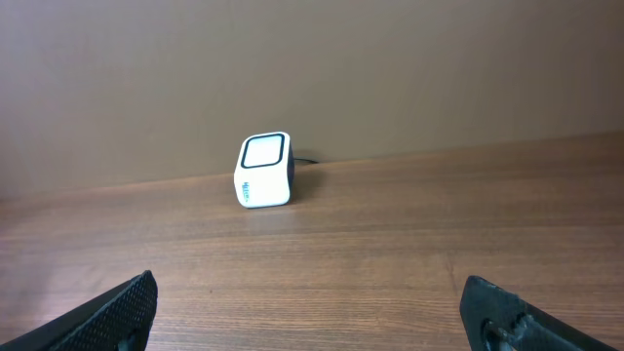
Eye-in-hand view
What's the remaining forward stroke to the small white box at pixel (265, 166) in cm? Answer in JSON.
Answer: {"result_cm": 39.7}
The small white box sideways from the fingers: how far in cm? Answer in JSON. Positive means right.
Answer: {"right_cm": -7.3}
